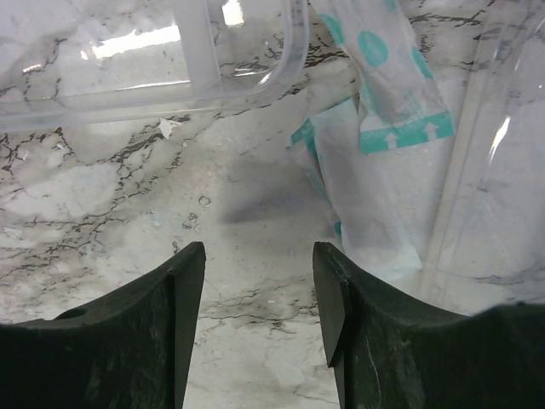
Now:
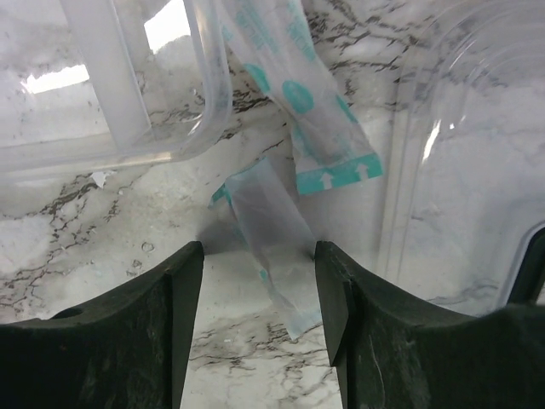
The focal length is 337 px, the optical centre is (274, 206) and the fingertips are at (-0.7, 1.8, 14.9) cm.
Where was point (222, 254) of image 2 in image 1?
[276, 212]
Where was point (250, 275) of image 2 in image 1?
[302, 236]
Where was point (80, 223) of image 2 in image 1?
[144, 173]
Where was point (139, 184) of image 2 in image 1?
[202, 137]
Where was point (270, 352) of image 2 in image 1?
[312, 317]
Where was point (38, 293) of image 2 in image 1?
[101, 239]
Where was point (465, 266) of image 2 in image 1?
[527, 245]
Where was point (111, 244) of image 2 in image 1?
[170, 196]
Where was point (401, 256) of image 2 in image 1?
[460, 230]
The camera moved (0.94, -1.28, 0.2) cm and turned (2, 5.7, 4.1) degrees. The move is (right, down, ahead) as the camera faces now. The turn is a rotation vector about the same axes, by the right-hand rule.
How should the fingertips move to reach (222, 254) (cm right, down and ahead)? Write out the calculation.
Same point in image 1: (276, 212)
Lens distortion: small
Corrected for the turn = (276, 212) rotated by (-2, -5.7, -4.1) degrees = (243, 225)
Shift in y = 225 − 254 = -29 px
Pixels from centre = 225 − 206 = 19 px
Depth = (focal length × move down − pixels from centre × move ahead) ÷ shift = (337 × (-1.28) − 19 × 0.2) ÷ (-29) = (-431.36 − 3.8) ÷ (-29) = -435.16 ÷ (-29) = 15.0 cm
Right of the camera = (x − centre x) × depth ÷ focal length = (222 − 274) × 15.0 ÷ 337 = -2.3 cm
Down from the camera = (y − centre y) × depth ÷ focal length = (254 − 206) × 15.0 ÷ 337 = 2.1 cm
From the fingertips = (right, down, depth) − fingertips = (-2.3, 2.1, 15.0) − (-0.7, 1.8, 14.9) = (-1.6, 0.3, 0.1) cm
Between the fingers? yes
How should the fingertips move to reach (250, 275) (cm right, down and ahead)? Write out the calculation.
Same point in image 1: (302, 236)
Lens distortion: small
Corrected for the turn = (302, 236) rotated by (-2, -5.7, -4.1) degrees = (271, 247)
Shift in y = 247 − 275 = -28 px
Pixels from centre = 247 − 206 = 41 px
Depth = (focal length × move down − pixels from centre × move ahead) ÷ shift = (337 × (-1.28) − 41 × 0.2) ÷ (-28) = (-431.36 − 8.2) ÷ (-28) = -439.56 ÷ (-28) = 15.7 cm
Right of the camera = (x − centre x) × depth ÷ focal length = (250 − 274) × 15.7 ÷ 337 = -1.1 cm
Down from the camera = (y − centre y) × depth ÷ focal length = (275 − 206) × 15.7 ÷ 337 = 3.2 cm
From the fingertips = (right, down, depth) − fingertips = (-1.1, 3.2, 15.7) − (-0.7, 1.8, 14.9) = (-0.4, 1.4, 0.8) cm
Between the fingers? maybe
